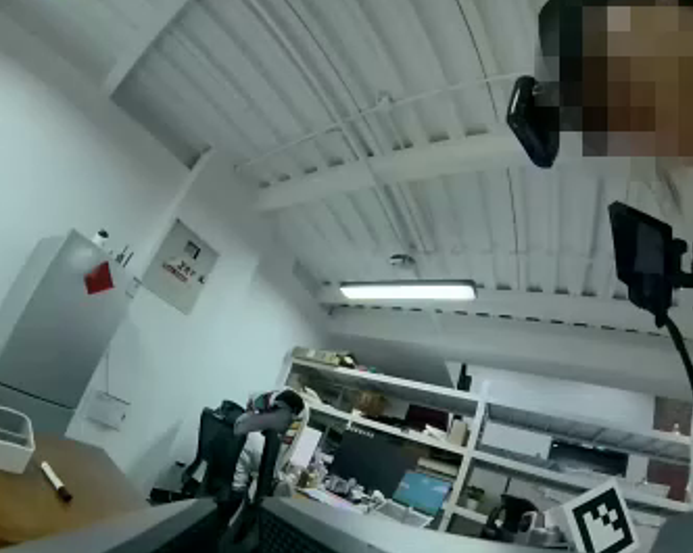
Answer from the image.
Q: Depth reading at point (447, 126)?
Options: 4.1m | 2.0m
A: 2.0m
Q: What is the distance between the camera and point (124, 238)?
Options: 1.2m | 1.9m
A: 1.9m
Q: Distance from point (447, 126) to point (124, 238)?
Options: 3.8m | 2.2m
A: 2.2m
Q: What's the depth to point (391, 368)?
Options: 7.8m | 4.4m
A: 4.4m
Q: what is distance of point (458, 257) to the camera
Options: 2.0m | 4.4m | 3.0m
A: 3.0m
